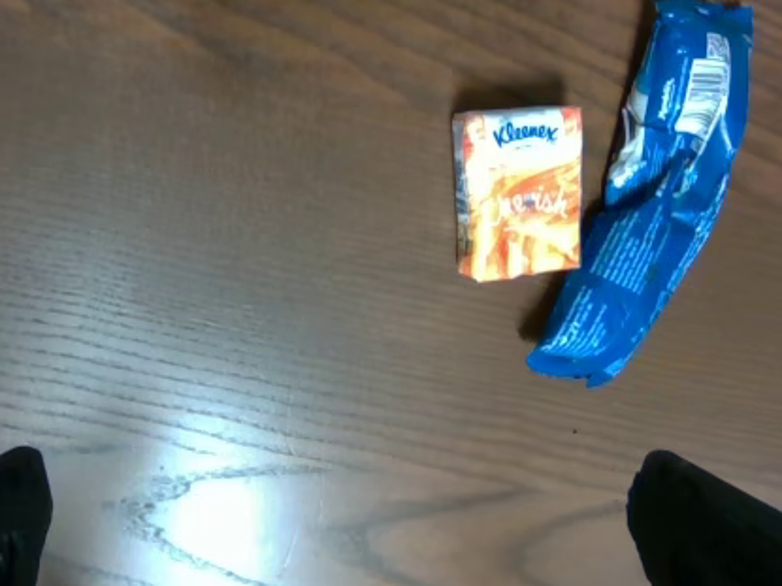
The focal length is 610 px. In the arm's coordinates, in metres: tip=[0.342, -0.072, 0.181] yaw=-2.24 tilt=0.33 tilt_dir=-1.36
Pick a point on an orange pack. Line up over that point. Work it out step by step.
Orange pack: pixel (517, 146)
Where the gripper would land: (243, 258)
Gap right in the image ≈ 0.114 m
Gap up in the image ≈ 0.052 m
Image right, in the arm's axes = (cos(yaw), sin(yaw)) = (cos(-2.24), sin(-2.24)) = (-0.620, -0.784)
Image up, in the arm's axes = (-sin(yaw), cos(yaw)) = (0.784, -0.620)
Move = gap right × image right + gap up × image up = 0.114 × (-0.620, -0.784) + 0.052 × (0.784, -0.620) = (-0.030, -0.122) m
Target = tip + move = (0.342, -0.072) + (-0.030, -0.122) = (0.312, -0.194) m
Distance to move = √((-0.030)² + (-0.122)²) = 0.126 m
Lined up before the move (within 0.02 m)? 0.126 ≥ 0.02, so no
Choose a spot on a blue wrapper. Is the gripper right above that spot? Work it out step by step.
Blue wrapper: pixel (684, 108)
Where the gripper would land: (243, 258)
Gap right in the image ≈ 0.193 m
Gap up in the image ≈ 0.069 m
Image right, in the arm's axes = (cos(yaw), sin(yaw)) = (cos(-2.24), sin(-2.24)) = (-0.620, -0.784)
Image up, in the arm's axes = (-sin(yaw), cos(yaw)) = (0.784, -0.620)
Move = gap right × image right + gap up × image up = 0.193 × (-0.620, -0.784) + 0.069 × (0.784, -0.620) = (-0.066, -0.194) m
Target = tip + move = (0.342, -0.072) + (-0.066, -0.194) = (0.276, -0.266) m
Distance to move = √((-0.066)² + (-0.194)²) = 0.205 m
Lined up (within 0.02 m)? 0.205 ≥ 0.02, so no
